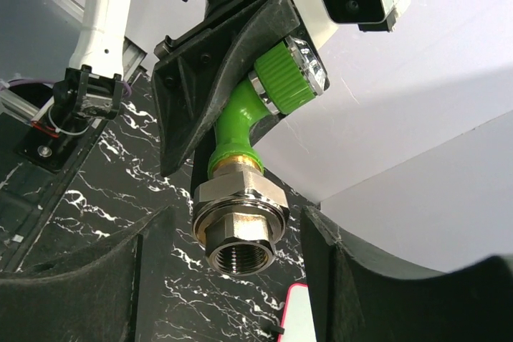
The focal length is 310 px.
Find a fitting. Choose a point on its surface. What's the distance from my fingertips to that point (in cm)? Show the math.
Where the fingertips would meet: at (235, 212), depth ≈ 14.9 cm
Fitting: at (241, 209), depth ≈ 11.6 cm
Forward = object depth − fingertip depth = 11.6 − 14.9 = -3.3 cm
Right of the fingertips ≈ 0.4 cm
Down from the fingertips ≈ -0.5 cm
Straight-line distance = √(forward² + right² + down²) = √((-3.3)² + 0.4² + (-0.5)²) = 3.4 cm
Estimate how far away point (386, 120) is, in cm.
84.0
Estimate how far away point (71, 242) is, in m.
0.47
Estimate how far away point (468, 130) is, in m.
0.84
